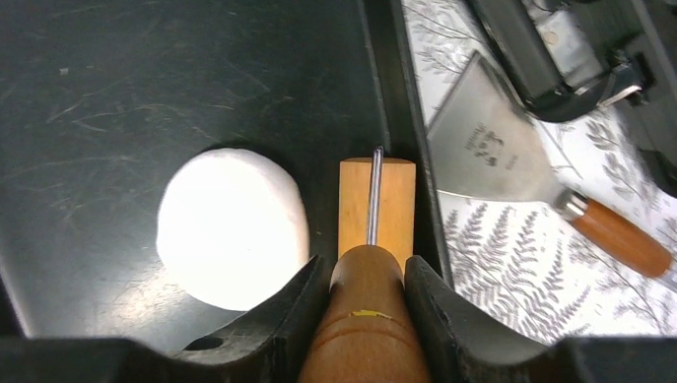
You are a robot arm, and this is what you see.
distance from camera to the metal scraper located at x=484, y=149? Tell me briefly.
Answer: It's 25.7 centimeters away.
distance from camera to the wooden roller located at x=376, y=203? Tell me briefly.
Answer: It's 21.1 centimeters away.
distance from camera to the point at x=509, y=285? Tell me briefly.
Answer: It's 27.2 centimeters away.
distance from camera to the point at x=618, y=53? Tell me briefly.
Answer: It's 22.6 centimeters away.
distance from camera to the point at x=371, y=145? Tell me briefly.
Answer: It's 24.8 centimeters away.
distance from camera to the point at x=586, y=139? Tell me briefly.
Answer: It's 27.4 centimeters away.
